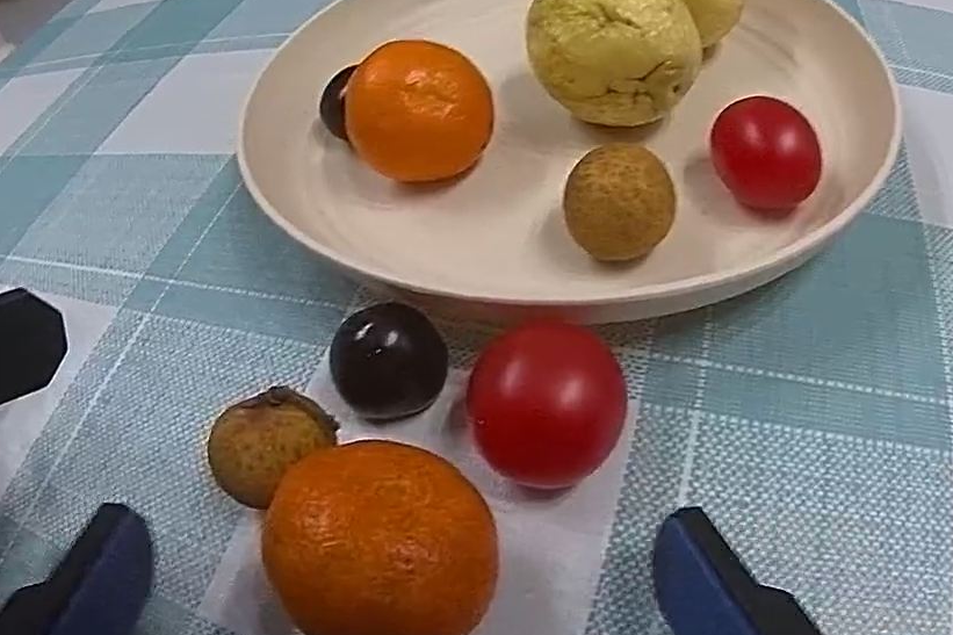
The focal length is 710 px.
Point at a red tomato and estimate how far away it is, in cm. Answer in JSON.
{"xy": [544, 396], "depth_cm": 12.3}
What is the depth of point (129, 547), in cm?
10.1
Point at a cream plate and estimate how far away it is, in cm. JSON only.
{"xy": [481, 244], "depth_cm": 18.4}
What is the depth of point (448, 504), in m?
0.112
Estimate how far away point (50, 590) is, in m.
0.082
